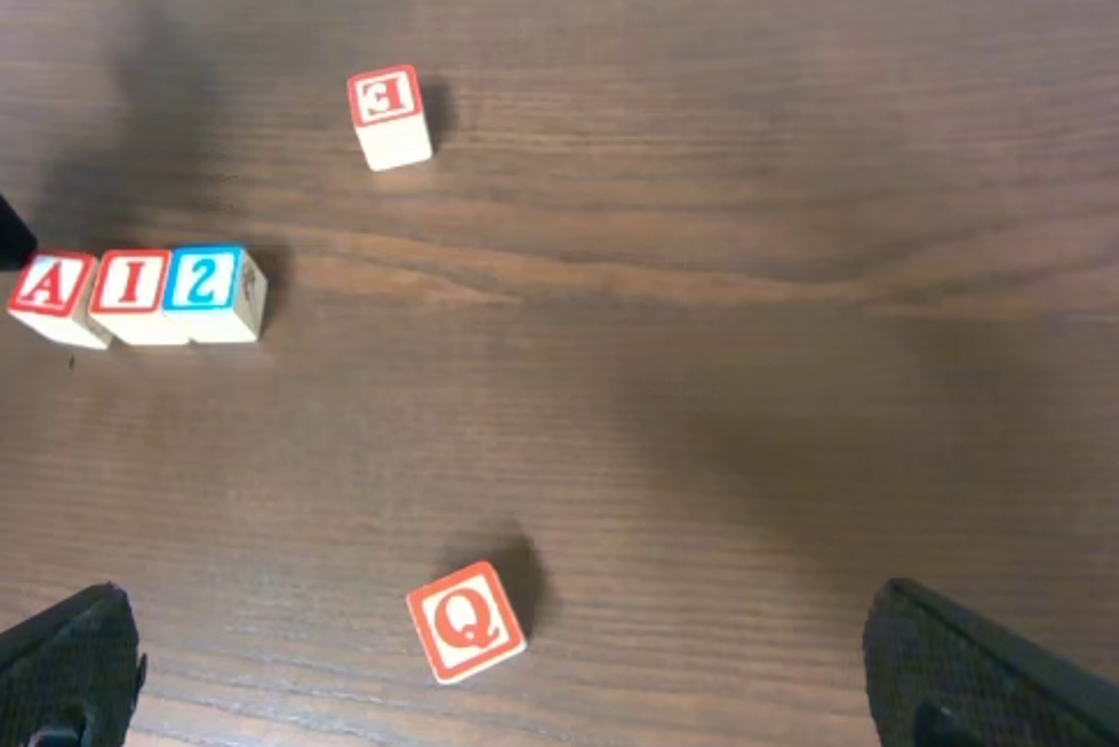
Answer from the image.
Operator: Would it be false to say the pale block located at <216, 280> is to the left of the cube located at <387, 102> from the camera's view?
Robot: No
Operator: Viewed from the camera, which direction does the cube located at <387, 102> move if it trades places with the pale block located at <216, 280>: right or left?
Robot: Left
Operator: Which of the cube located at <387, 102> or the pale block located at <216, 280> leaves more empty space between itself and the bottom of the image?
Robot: The cube
